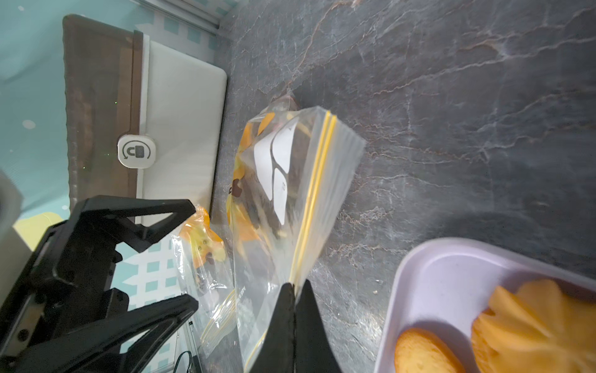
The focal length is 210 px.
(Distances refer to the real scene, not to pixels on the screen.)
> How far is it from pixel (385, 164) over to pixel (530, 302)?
9.1 cm
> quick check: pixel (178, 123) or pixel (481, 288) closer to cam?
Pixel (481, 288)
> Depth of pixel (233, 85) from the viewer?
38.5 cm
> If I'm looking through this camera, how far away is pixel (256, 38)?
31.7 cm
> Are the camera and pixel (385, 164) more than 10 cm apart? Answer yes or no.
Yes
